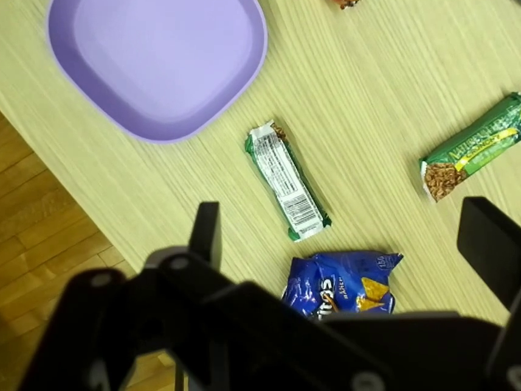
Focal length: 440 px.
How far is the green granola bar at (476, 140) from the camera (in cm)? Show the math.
Physical size ≈ 4.1 cm
Endpoints: (467, 126), (489, 161)
Size in pixels = sqrt((489 - 467)^2 + (161 - 126)^2) = 41 px
Distance = focal length * physical size / size in pixels = 440 * 4.1 / 41 = 44.0 cm
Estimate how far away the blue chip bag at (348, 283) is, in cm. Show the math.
Physical size ≈ 11.3 cm
Endpoints: (285, 287), (389, 281)
Size in pixels = sqrt((389 - 285)^2 + (287 - 281)^2) = 104 px
Distance = focal length * physical size / size in pixels = 440 * 11.3 / 104 = 47.8 cm
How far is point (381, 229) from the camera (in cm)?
50.3
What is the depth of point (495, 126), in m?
0.436
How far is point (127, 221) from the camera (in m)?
0.507
